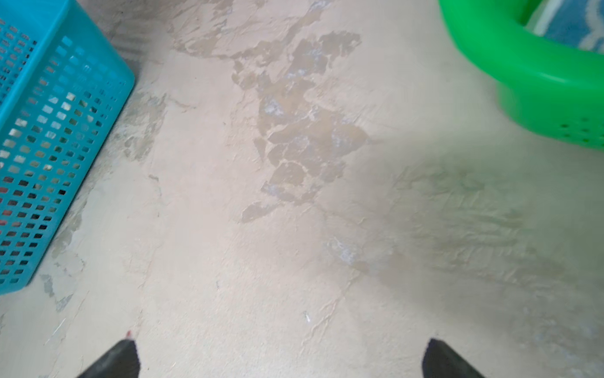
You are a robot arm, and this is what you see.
The depth of point (155,261) is 26.3 centimeters.
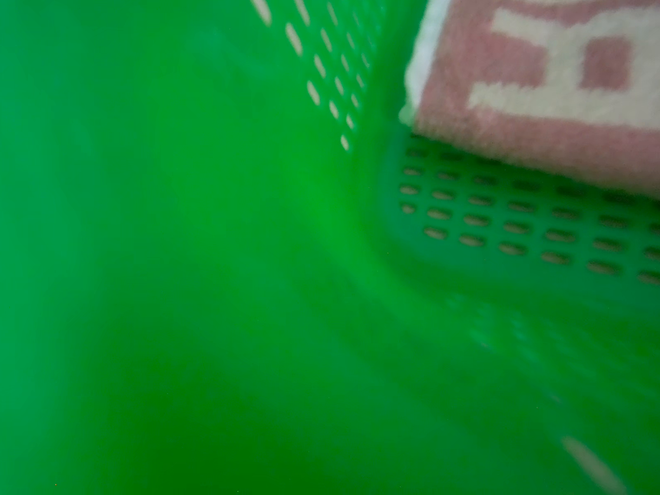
The depth of point (477,96) is 8.0 centimeters.
